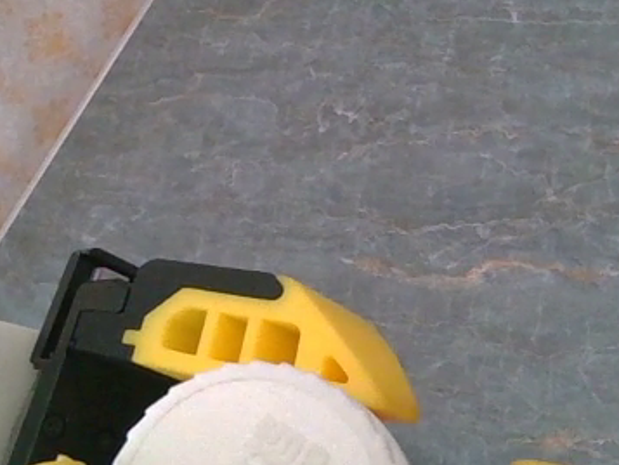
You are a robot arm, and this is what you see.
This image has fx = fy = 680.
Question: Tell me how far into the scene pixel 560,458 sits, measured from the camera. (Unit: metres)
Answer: about 0.380 m

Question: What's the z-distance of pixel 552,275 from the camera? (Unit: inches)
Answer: about 16.4 in

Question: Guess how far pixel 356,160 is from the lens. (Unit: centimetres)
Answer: about 51.2 cm

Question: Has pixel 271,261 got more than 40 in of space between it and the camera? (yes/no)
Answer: no

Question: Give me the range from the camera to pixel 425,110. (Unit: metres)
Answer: about 0.499 m

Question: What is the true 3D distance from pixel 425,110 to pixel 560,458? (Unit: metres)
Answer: about 0.253 m

